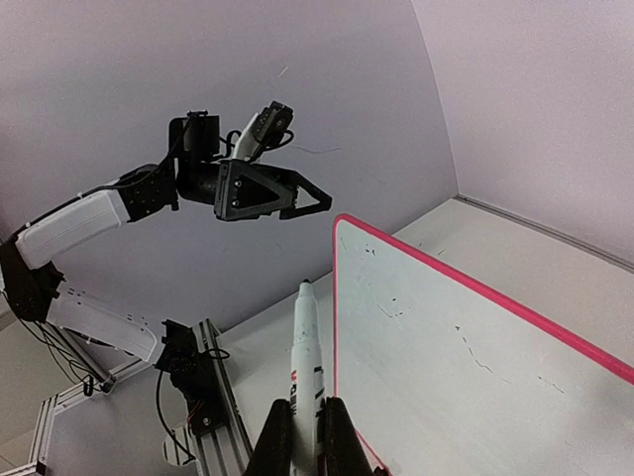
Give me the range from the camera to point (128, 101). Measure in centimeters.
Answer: 53.8 centimeters
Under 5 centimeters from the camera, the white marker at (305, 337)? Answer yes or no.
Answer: no
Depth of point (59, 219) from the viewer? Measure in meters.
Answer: 0.366 meters
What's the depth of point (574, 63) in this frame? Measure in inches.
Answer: 16.4 inches
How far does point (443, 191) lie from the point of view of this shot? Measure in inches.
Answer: 35.2 inches
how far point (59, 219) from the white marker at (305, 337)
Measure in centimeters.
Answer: 42.1 centimeters
